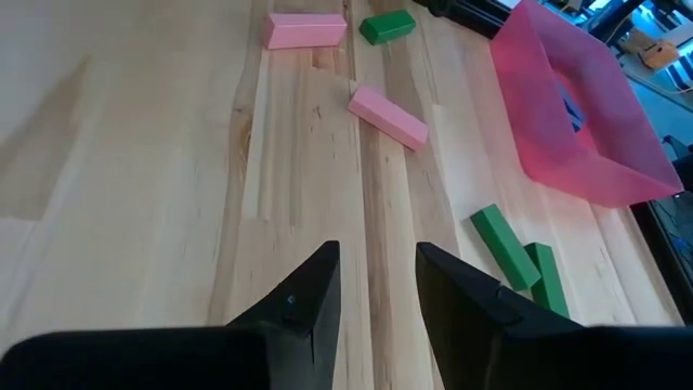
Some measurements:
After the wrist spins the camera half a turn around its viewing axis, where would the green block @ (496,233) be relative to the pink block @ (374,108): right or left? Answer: Left
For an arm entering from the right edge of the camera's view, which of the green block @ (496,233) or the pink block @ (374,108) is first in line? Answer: The green block
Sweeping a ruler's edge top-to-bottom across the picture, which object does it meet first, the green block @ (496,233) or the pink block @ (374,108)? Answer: The pink block
